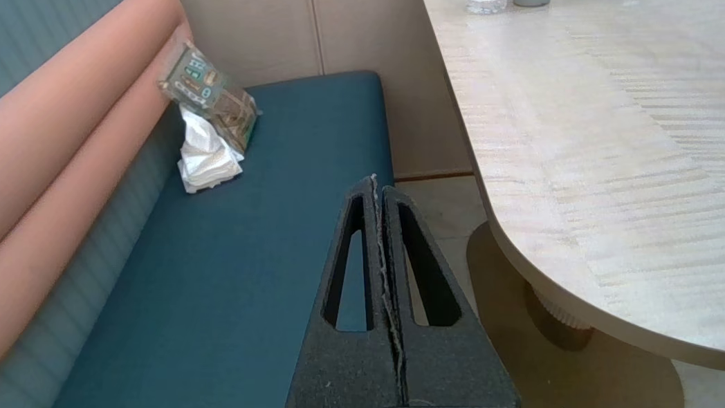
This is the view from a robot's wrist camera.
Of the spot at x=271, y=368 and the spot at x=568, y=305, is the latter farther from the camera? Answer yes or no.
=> No
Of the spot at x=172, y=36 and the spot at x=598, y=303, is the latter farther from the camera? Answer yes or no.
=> No
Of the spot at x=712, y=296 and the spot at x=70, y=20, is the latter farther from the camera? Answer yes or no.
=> Yes
